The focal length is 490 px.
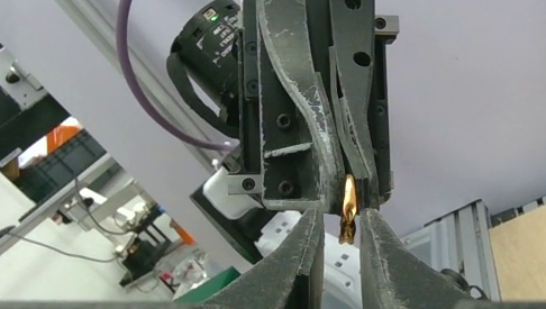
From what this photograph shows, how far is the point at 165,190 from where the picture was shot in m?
0.954

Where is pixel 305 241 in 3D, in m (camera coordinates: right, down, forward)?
(0.008, 0.020, 0.113)

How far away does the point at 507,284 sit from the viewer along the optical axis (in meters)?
0.544

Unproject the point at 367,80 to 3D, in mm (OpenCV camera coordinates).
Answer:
(39, -30, 195)

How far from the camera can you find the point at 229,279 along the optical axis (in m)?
0.833

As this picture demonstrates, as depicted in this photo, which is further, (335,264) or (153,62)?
(153,62)

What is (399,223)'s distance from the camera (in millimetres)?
769

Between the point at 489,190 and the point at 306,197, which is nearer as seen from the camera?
the point at 306,197

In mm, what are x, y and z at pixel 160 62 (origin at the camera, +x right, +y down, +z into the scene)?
(-161, -134, 747)

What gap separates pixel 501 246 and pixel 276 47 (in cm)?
51.9

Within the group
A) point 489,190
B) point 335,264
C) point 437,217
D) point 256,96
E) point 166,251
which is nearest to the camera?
point 256,96

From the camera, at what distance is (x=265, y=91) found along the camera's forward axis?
0.736ft

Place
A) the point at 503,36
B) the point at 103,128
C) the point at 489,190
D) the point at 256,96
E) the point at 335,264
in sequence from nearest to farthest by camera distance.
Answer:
the point at 256,96 → the point at 335,264 → the point at 503,36 → the point at 489,190 → the point at 103,128

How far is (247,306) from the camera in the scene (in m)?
0.077

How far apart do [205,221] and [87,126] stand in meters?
0.275

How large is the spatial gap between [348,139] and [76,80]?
0.804 meters

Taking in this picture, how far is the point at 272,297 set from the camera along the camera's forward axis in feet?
0.267

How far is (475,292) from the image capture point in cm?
56.2

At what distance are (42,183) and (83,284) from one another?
1.973 ft

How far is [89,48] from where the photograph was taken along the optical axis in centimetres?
83.6

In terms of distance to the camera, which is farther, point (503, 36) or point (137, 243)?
point (137, 243)

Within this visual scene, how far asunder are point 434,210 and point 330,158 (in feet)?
2.044

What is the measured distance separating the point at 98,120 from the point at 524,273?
73.7 cm
